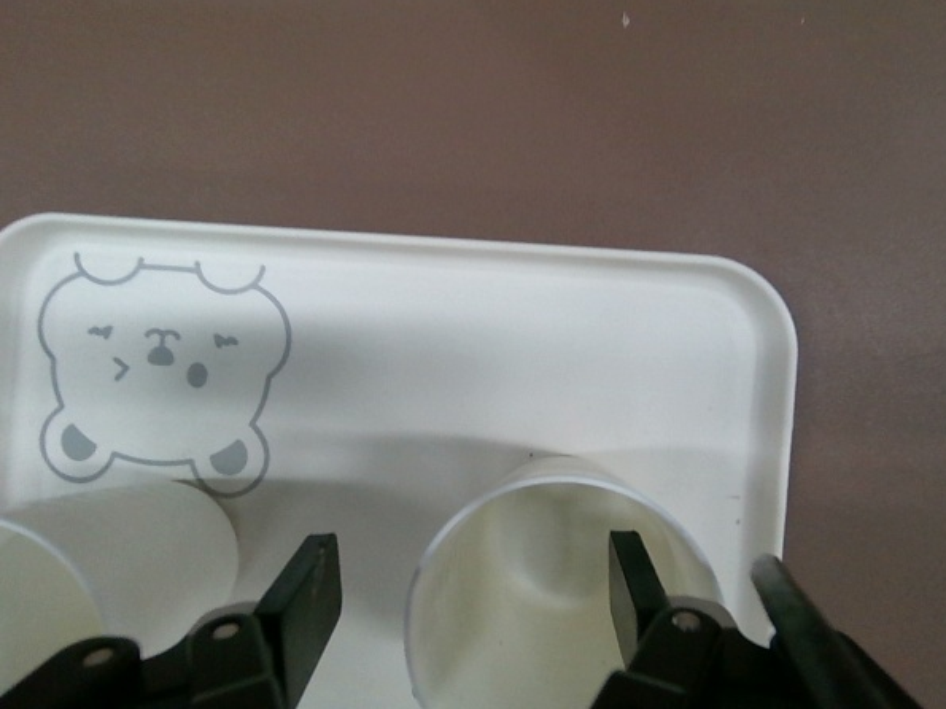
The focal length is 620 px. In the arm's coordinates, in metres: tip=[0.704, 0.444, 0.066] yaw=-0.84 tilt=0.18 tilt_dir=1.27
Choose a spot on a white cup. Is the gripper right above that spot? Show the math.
White cup: pixel (511, 630)
Spot straight below the gripper: (498, 499)
Offset right in the image ~ 0.008 m
Offset up in the image ~ -0.035 m
Image right, in the arm's axes = (cos(yaw), sin(yaw)) = (cos(-0.84), sin(-0.84)) = (0.667, -0.745)
Image up, in the arm's axes = (-sin(yaw), cos(yaw)) = (0.745, 0.667)
Move = offset right * image right + offset up * image up = 0.008 * (0.667, -0.745) + (-0.035) * (0.745, 0.667) = (-0.021, -0.029) m
New position = tip + move = (0.704, 0.444) + (-0.021, -0.029) = (0.683, 0.415) m
Length of the move = sqrt((-0.021)**2 + (-0.029)**2) = 0.036 m
Lined up (within 0.02 m)? 0.036 >= 0.02, so no
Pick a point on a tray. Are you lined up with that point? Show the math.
Tray: pixel (369, 379)
Spot straight below the gripper: (498, 499)
Offset right in the image ~ -0.048 m
Offset up in the image ~ 0.045 m
Image right, in the arm's axes = (cos(yaw), sin(yaw)) = (cos(-0.84), sin(-0.84)) = (0.667, -0.745)
Image up, in the arm's axes = (-sin(yaw), cos(yaw)) = (0.745, 0.667)
Move = offset right * image right + offset up * image up = -0.048 * (0.667, -0.745) + 0.045 * (0.745, 0.667) = (0.002, 0.066) m
New position = tip + move = (0.704, 0.444) + (0.002, 0.066) = (0.706, 0.510) m
Length of the move = sqrt(0.002**2 + 0.066**2) = 0.066 m
Lined up (within 0.02 m)? 0.066 >= 0.02, so no
